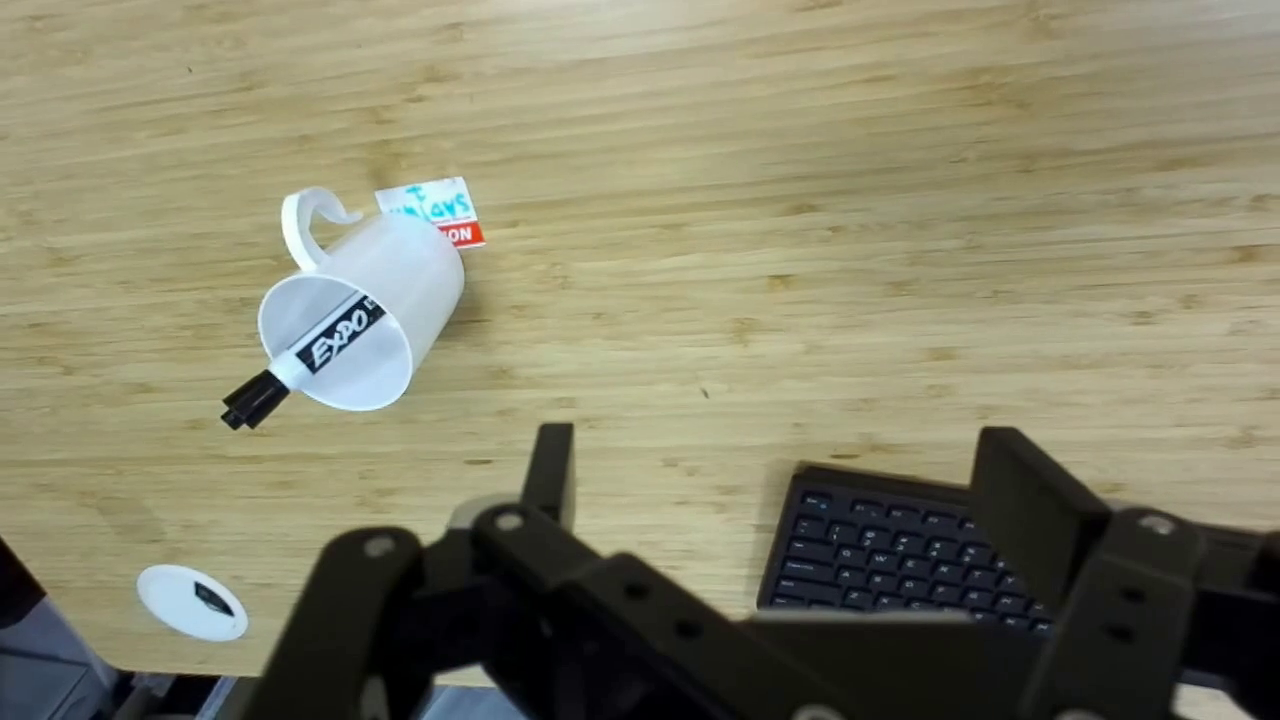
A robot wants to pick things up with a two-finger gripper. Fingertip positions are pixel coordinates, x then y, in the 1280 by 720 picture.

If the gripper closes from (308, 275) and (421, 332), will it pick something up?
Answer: No

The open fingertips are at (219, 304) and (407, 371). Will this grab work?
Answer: No

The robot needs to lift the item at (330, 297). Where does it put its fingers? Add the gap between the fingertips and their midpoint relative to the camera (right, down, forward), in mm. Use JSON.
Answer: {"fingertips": [[268, 269], [451, 345]], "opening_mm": 90, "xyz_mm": [-131, -26, 347]}

